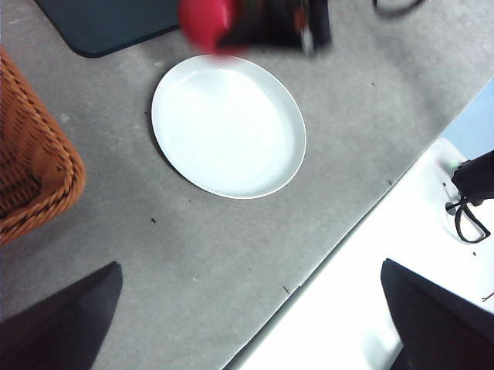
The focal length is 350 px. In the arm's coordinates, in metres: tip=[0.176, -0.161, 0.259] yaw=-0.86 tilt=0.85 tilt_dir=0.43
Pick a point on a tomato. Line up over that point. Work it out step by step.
Tomato: pixel (202, 19)
Spot straight below the gripper: (175, 322)
Gap right in the picture ≈ -0.017 m (measured parallel to the ground, though from here the point appears right of the landing spot)
Gap up in the picture ≈ 0.218 m
Picture right, in the arm's axes = (cos(yaw), sin(yaw)) = (cos(-0.86), sin(-0.86)) = (0.652, -0.758)
Picture up, in the arm's axes = (-sin(yaw), cos(yaw)) = (0.758, 0.652)
Move = gap right * picture right + gap up * picture up = -0.017 * (0.652, -0.758) + 0.218 * (0.758, 0.652) = (0.154, 0.155) m
Goal = tip + move = (0.176, -0.161) + (0.154, 0.155) = (0.330, -0.006) m
Length of the move = sqrt(0.154^2 + 0.155^2) = 0.218 m
Lined up before the move (within 0.02 m)? 0.218 >= 0.02, so no
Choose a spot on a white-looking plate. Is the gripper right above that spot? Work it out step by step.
White-looking plate: pixel (228, 127)
Spot straight below the gripper: (175, 322)
Gap right in the picture ≈ 0.040 m
Gap up in the picture ≈ 0.219 m
Picture right, in the arm's axes = (cos(yaw), sin(yaw)) = (cos(-0.86), sin(-0.86)) = (0.652, -0.758)
Picture up, in the arm's axes = (-sin(yaw), cos(yaw)) = (0.758, 0.652)
Move = gap right * picture right + gap up * picture up = 0.040 * (0.652, -0.758) + 0.219 * (0.758, 0.652) = (0.192, 0.112) m
Goal = tip + move = (0.176, -0.161) + (0.192, 0.112) = (0.368, -0.049) m
Length of the move = sqrt(0.192^2 + 0.112^2) = 0.222 m
Lined up (within 0.02 m)? 0.222 >= 0.02, so no
